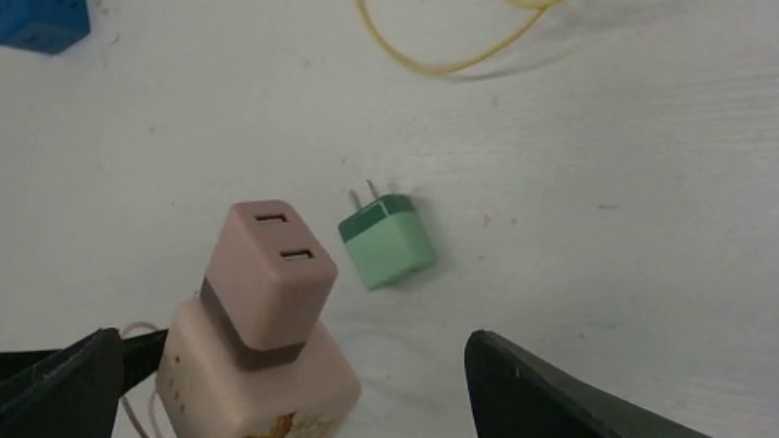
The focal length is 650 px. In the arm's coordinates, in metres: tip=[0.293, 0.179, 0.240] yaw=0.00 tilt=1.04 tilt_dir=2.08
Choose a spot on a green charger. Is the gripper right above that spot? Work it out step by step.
Green charger: at (387, 242)
Where the gripper would land: (586, 291)
Offset right in the image ≈ -0.099 m
Offset up in the image ≈ 0.026 m
Image right, in the arm's axes = (cos(yaw), sin(yaw)) = (cos(0.00), sin(0.00)) = (1.000, 0.000)
Image up, in the arm's axes = (-sin(yaw), cos(yaw)) = (0.000, 1.000)
Move = offset right × image right + offset up × image up = -0.099 × (1.000, 0.000) + 0.026 × (0.000, 1.000) = (-0.099, 0.026) m
Goal = tip + move = (0.293, 0.179) + (-0.099, 0.026) = (0.194, 0.205) m
Length of the move = √((-0.099)² + 0.026²) = 0.102 m
Lined up (within 0.02 m)? 0.102 ≥ 0.02, so no
